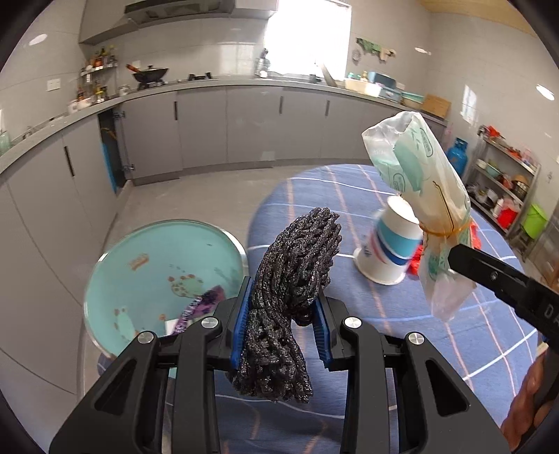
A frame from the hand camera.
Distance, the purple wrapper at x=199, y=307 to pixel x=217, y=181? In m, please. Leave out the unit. 1.446
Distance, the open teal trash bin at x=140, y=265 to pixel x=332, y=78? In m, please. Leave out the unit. 2.140
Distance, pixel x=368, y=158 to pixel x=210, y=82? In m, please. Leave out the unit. 1.761
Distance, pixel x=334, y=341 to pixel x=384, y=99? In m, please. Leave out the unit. 2.627
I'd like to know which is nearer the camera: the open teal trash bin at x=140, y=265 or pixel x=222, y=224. open teal trash bin at x=140, y=265
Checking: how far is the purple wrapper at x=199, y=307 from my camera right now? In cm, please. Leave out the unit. 32.8
